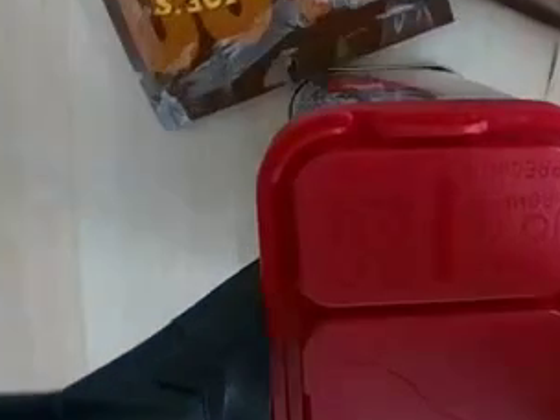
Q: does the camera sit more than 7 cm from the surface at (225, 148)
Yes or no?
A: Yes
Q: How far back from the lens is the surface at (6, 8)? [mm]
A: Seen from the camera, the surface at (6, 8) lies at a depth of 158 mm.
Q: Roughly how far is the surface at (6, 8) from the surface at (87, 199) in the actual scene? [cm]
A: The actual distance between the surface at (6, 8) and the surface at (87, 199) is close to 5.3 cm.
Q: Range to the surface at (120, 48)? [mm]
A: In camera coordinates, the surface at (120, 48) has a depth of 157 mm.
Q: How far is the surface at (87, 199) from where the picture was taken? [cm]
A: From where the picture was taken, the surface at (87, 199) is about 17.2 cm away.
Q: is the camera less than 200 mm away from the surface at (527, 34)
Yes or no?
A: Yes
